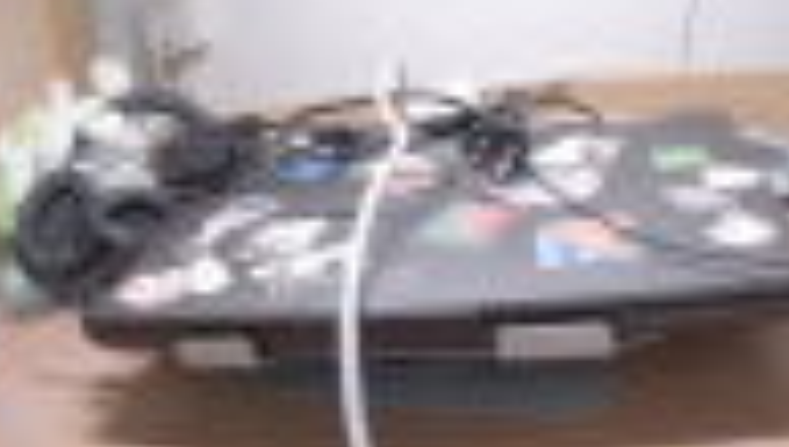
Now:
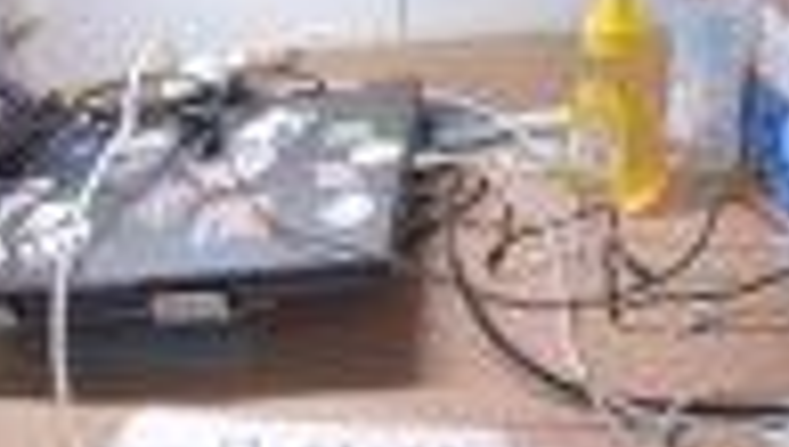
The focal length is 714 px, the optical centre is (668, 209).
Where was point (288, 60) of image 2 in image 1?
[555, 91]
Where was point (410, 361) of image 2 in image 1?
out of view
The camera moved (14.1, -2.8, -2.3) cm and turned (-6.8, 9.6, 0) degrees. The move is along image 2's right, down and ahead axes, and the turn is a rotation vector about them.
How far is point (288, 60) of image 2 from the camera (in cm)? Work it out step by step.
Same point in image 1: (555, 91)
Lens distortion: too large to triangulate
Depth ≈ 51.3 cm
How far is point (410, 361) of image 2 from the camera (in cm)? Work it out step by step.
Same point in image 1: out of view, so can't triangulate
Depth ≈ 32.8 cm
